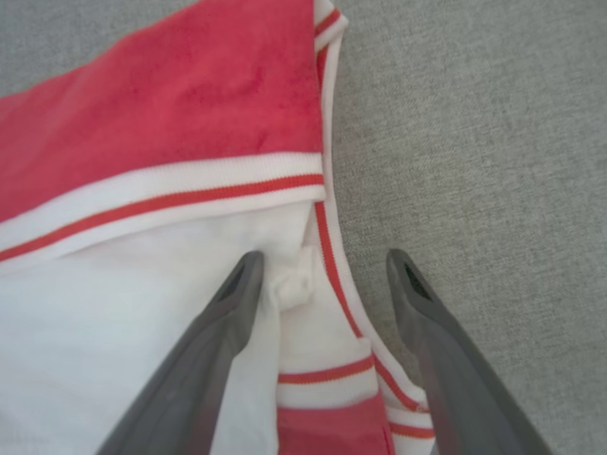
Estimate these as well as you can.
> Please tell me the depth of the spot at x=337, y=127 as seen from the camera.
It's roughly 112 mm from the lens.
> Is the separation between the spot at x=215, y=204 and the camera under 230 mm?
Yes
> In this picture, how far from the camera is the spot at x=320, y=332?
Close to 102 mm.
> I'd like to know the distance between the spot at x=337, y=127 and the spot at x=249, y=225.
Around 46 mm, point to point.
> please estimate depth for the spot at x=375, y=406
Maybe 96 mm.
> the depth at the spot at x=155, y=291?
Roughly 110 mm.
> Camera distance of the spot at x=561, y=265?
I'd estimate 94 mm.
